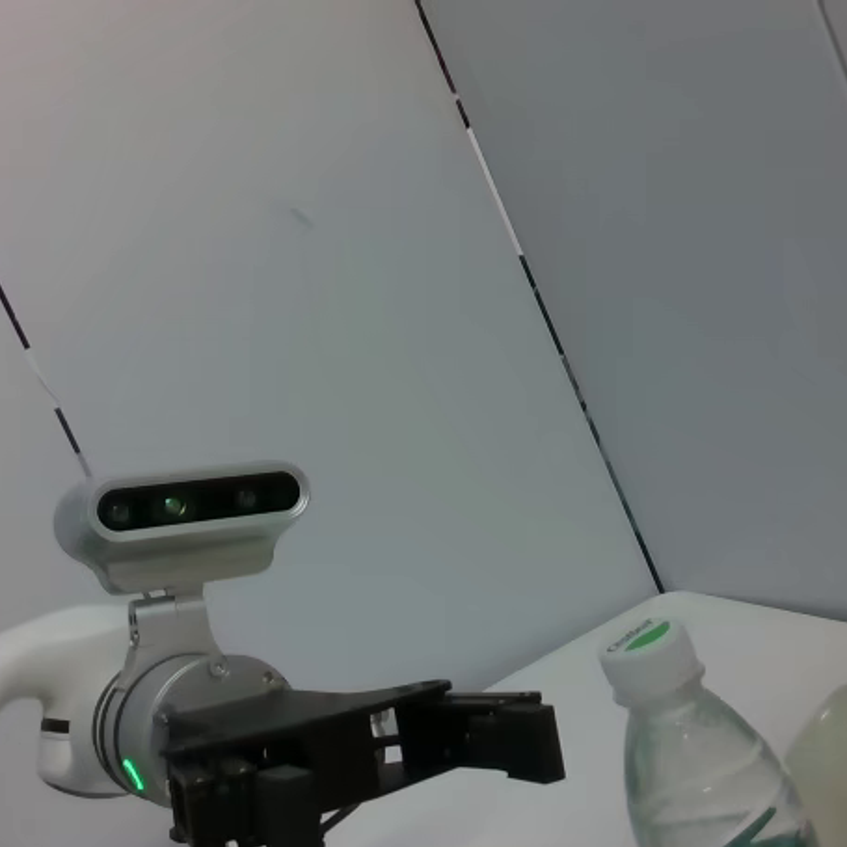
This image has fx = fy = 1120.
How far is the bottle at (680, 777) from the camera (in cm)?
38.6
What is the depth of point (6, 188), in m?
0.811
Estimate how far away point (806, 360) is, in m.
0.695
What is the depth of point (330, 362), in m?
0.889
